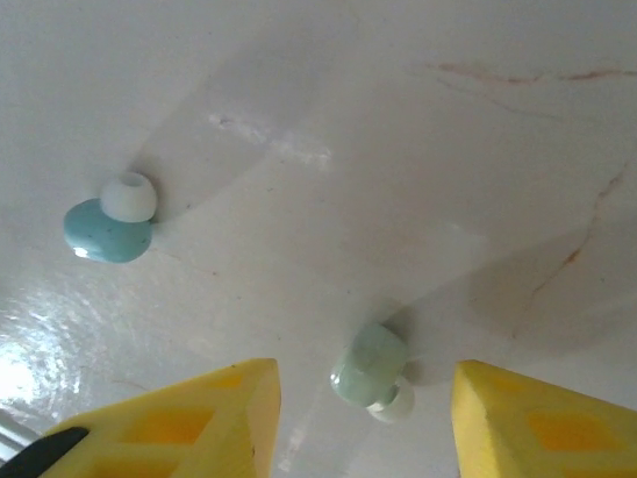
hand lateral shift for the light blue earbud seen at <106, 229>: 62 millimeters left
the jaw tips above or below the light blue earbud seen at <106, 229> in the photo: below
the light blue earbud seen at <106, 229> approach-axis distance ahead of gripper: 26 millimeters
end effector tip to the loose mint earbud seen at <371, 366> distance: 13 millimeters
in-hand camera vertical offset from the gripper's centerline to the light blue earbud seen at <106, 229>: 21 millimeters up
